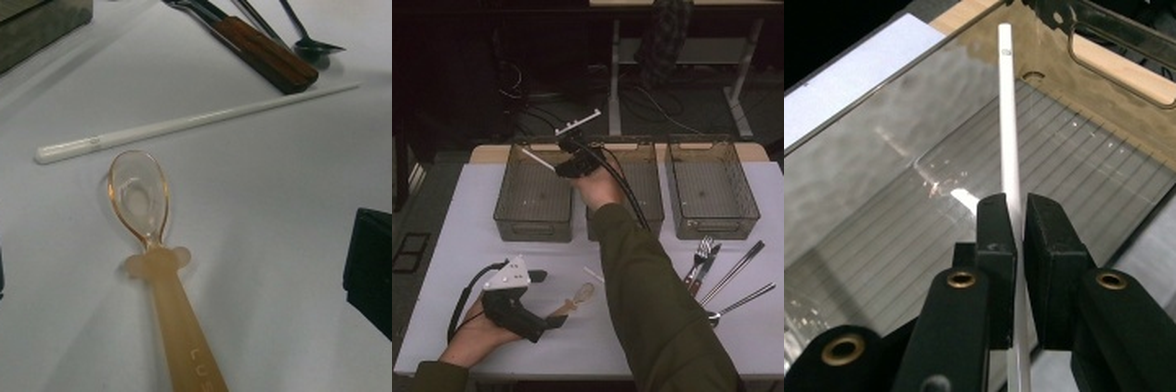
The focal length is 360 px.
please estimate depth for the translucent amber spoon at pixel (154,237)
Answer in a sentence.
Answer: The depth is 6.3 inches.
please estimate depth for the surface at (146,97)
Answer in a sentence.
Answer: The depth is 9.0 inches.
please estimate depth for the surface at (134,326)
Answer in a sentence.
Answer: The depth is 5.3 inches.
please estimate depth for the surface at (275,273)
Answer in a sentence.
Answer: The depth is 6.6 inches.
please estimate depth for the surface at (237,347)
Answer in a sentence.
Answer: The depth is 5.6 inches.
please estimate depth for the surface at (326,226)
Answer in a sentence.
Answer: The depth is 7.6 inches.
